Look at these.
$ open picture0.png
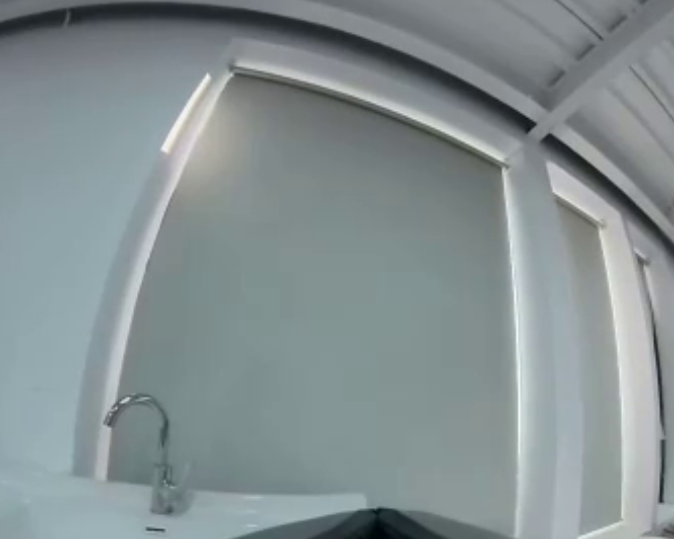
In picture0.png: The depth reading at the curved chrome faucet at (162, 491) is 19.6 inches.
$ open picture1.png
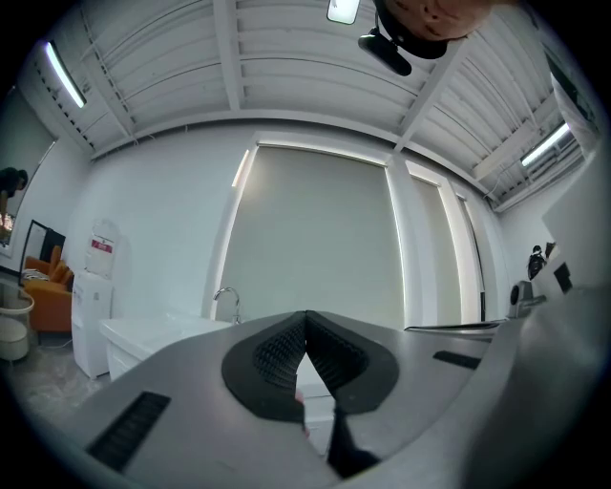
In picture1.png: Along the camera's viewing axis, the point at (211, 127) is 48.4 inches out.
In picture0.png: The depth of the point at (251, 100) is 53.7 inches.
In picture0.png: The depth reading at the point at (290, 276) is 41.0 inches.
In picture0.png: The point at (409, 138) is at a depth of 60.4 inches.
